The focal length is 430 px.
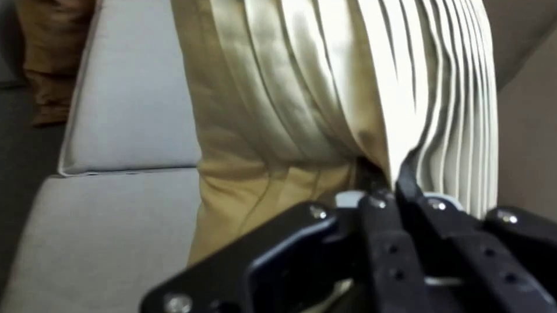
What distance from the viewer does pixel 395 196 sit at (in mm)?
140

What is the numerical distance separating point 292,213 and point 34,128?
138.7cm

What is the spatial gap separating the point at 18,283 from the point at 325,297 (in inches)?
22.79

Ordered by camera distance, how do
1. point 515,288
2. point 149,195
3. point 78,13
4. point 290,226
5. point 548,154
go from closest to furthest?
1. point 515,288
2. point 290,226
3. point 548,154
4. point 149,195
5. point 78,13

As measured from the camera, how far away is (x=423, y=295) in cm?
8.1

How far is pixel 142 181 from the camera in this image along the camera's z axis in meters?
0.667

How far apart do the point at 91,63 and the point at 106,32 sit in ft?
0.322

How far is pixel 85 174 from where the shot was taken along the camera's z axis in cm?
68.3

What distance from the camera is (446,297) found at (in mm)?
91

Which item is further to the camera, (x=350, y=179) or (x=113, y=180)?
(x=113, y=180)

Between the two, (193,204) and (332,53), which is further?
(193,204)

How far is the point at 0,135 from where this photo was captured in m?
1.288

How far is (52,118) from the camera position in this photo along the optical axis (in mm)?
1273

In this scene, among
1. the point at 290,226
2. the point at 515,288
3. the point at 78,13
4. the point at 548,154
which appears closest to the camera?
the point at 515,288

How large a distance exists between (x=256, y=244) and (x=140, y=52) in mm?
845

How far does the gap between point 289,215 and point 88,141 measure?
2.234ft

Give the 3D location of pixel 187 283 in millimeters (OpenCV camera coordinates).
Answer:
(-19, 27, 93)

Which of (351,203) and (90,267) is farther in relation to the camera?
(90,267)

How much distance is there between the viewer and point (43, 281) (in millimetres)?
563

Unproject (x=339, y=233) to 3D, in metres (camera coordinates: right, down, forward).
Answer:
(0.017, 0.022, 0.121)

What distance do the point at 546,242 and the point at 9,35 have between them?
1424 mm

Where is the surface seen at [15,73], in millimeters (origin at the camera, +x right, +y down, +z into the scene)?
(-749, -238, 1250)

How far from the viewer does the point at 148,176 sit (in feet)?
2.207
